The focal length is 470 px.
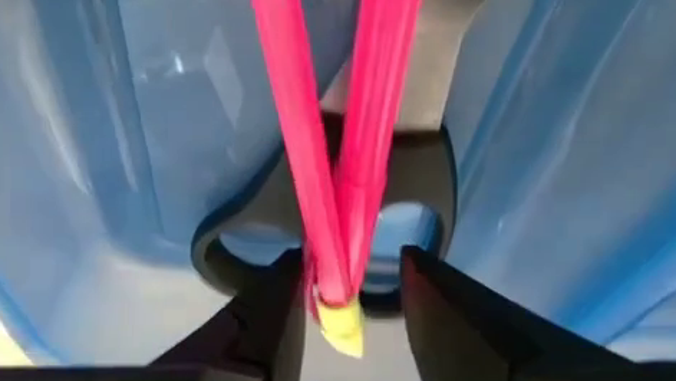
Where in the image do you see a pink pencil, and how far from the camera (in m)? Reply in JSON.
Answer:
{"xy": [323, 161], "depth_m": 0.095}

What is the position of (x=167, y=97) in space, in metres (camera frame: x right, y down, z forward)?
(-0.043, -0.023, 0.113)

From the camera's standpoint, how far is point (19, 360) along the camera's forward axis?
21.4 centimetres

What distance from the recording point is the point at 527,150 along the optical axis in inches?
4.85

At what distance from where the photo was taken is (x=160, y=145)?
0.406ft

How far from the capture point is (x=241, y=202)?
0.430ft

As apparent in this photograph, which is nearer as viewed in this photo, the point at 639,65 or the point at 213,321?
the point at 213,321

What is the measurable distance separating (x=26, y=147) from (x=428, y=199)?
110 mm

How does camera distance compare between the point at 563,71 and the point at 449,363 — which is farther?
the point at 563,71

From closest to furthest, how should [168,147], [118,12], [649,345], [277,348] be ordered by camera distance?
1. [277,348]
2. [118,12]
3. [168,147]
4. [649,345]

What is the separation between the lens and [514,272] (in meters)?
0.155

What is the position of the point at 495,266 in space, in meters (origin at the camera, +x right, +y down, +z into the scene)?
(0.050, 0.024, 0.153)

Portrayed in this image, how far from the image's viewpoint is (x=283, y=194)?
0.126m

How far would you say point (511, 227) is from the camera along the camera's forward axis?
0.144 metres

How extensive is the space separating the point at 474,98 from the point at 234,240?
0.080 meters

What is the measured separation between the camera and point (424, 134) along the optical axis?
4.53 inches

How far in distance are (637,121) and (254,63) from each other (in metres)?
0.093
